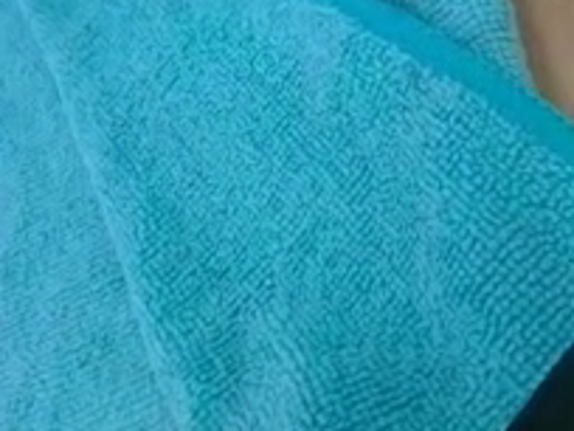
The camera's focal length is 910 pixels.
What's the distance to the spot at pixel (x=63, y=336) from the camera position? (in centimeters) approx. 20.9 cm
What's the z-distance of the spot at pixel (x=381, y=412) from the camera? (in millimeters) approx. 145 mm
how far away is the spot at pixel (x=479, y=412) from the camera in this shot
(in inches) approx. 5.3 in
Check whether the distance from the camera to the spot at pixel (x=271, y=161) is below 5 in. no
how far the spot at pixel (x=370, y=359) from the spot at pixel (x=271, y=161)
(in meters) approx. 0.044 m
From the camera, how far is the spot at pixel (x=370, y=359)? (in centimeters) approx. 15.0 cm
